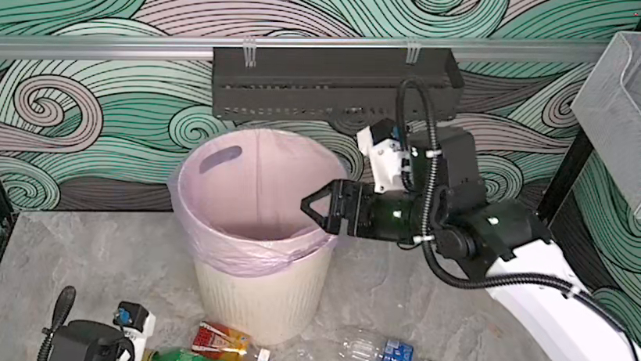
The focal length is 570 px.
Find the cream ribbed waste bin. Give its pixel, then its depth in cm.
(287, 308), 93.1 cm
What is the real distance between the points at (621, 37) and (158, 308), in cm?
89.2
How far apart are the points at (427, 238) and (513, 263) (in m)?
0.09
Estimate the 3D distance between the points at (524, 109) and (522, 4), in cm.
22.0
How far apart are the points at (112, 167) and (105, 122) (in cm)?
11.1
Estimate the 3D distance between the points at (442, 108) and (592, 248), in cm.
46.1
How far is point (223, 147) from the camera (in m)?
0.95
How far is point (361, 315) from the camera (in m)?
1.07
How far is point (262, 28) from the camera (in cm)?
96.3
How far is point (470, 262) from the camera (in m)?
0.56
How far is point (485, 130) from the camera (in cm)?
112.4
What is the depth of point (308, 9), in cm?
93.0
